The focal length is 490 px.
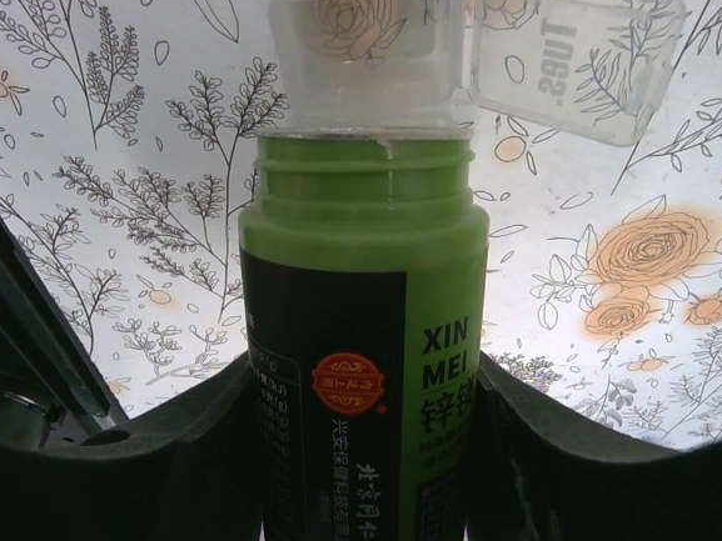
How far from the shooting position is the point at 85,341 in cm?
23.0

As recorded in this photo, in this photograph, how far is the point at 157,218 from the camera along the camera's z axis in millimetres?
172

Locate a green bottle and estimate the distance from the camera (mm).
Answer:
(364, 387), 85 mm

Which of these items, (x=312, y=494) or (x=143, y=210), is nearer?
(x=312, y=494)

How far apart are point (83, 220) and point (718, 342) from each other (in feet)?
0.91

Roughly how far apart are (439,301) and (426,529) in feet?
0.16

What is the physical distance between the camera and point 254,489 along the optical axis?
0.10m

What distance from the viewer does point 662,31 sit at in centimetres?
12.2

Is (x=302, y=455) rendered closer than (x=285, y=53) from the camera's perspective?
Yes

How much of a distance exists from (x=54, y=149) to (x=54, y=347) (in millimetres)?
125

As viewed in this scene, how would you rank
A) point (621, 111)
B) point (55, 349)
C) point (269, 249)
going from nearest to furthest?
point (269, 249) → point (621, 111) → point (55, 349)

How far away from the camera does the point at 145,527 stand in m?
0.06

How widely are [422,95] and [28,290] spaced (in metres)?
0.18

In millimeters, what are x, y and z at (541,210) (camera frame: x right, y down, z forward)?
(62, -20, 167)

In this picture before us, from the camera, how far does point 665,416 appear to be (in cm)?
28.5

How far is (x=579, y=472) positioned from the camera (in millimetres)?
49

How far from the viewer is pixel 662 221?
169 mm

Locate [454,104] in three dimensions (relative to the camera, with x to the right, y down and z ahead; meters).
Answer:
(0.026, -0.047, 0.138)
